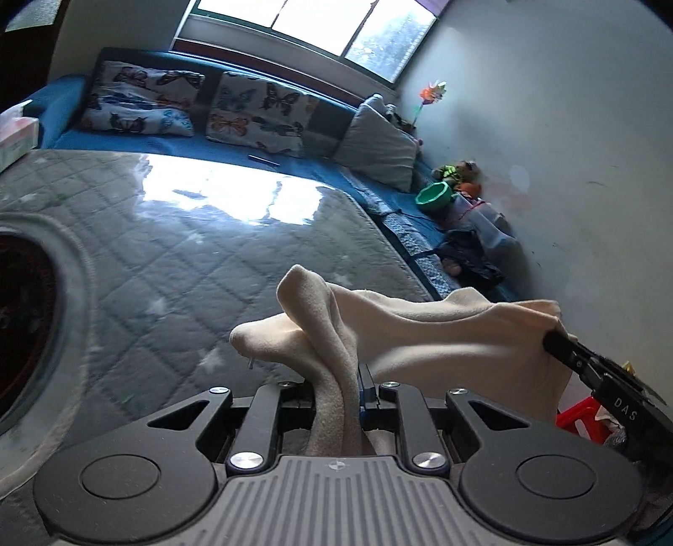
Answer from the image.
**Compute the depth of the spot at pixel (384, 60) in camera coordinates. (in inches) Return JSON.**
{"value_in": 93.5}

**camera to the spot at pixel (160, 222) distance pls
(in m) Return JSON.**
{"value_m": 0.323}

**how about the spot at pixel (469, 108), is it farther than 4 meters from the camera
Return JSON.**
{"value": false}

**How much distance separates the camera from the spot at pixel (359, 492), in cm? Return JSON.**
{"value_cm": 5.1}

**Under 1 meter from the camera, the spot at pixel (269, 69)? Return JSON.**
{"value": false}

